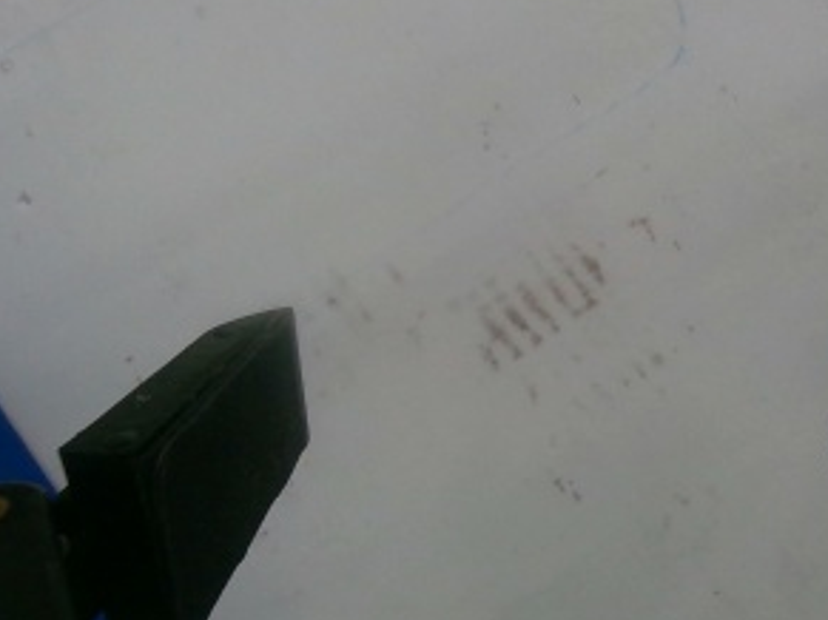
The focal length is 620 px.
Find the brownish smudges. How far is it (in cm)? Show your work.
Location: (539, 308)
Opposite edges: (484, 332), (598, 262)
Apparent size = √((598 - 484)² + (332 - 262)²) = 134 px
True size ≈ 6.5 cm
Depth = focal length × true size / apparent size = 620 × 6.5 / 134 = 30.1 cm
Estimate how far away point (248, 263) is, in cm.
29.0
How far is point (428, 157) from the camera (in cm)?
30.1
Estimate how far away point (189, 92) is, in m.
0.295
